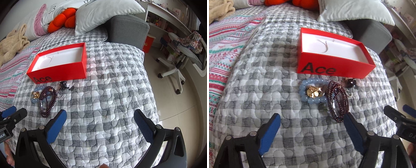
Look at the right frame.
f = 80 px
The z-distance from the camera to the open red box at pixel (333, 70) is 19.5 cm.
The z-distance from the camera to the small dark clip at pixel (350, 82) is 19.9 cm.
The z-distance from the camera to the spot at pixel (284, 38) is 23.5 cm.
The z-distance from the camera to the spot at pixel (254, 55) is 18.6 cm.
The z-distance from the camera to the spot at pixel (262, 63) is 18.0 cm.
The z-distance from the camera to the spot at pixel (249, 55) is 18.3 cm.
